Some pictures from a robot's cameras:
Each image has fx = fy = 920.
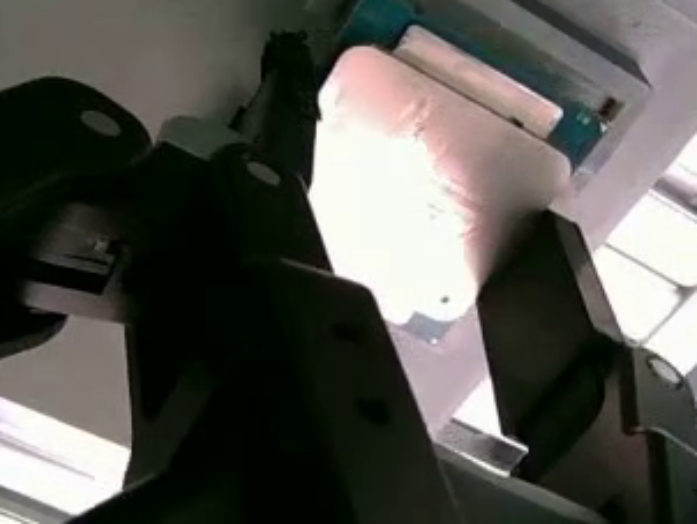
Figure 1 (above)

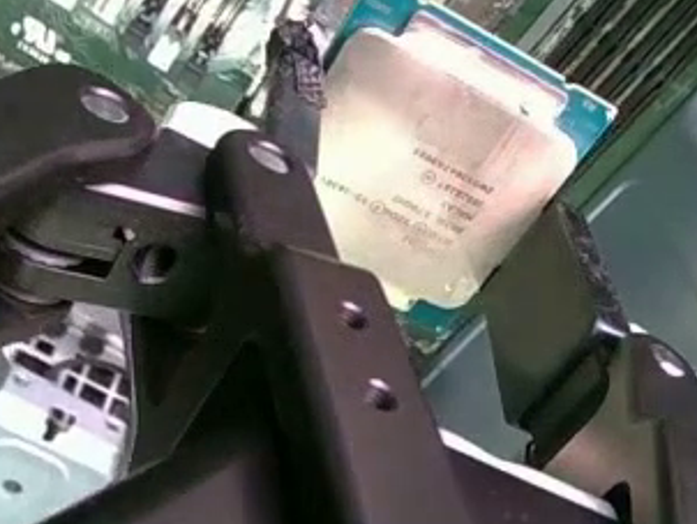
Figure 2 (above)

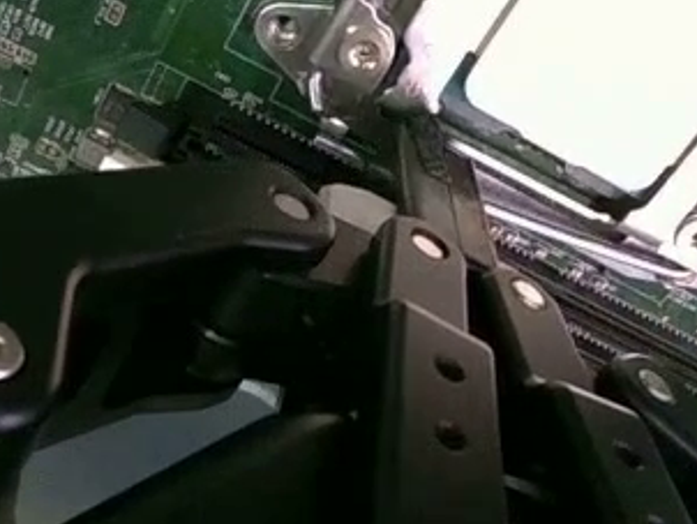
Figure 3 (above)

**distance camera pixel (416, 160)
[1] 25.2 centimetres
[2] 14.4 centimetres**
[2]

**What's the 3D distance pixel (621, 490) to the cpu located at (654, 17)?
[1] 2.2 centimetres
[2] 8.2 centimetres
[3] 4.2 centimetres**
[2]

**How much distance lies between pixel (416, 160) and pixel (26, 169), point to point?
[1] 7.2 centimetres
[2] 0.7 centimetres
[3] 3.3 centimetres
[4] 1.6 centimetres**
[1]

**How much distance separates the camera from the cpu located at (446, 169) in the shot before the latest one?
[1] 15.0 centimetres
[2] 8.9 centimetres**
[1]

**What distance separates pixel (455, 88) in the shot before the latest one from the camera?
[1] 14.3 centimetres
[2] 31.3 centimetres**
[1]

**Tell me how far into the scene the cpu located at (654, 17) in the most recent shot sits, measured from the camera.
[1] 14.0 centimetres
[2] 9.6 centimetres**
[1]

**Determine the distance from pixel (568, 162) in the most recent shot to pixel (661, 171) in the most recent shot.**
1.6 centimetres.

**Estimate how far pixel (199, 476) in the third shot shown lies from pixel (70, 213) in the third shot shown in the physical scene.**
3.2 centimetres.

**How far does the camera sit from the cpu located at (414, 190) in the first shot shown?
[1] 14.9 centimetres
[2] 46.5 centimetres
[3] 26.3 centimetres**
[1]

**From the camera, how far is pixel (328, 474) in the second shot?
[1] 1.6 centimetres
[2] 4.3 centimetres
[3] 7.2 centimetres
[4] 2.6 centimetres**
[3]

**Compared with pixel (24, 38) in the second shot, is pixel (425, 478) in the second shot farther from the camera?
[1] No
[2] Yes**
[1]

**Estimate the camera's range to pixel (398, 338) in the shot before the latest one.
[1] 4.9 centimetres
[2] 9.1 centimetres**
[2]

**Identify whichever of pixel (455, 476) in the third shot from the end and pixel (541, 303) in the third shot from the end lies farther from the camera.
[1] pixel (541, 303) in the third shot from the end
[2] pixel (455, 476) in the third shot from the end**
[1]

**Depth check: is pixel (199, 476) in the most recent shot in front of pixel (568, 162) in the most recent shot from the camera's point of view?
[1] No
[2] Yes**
[2]

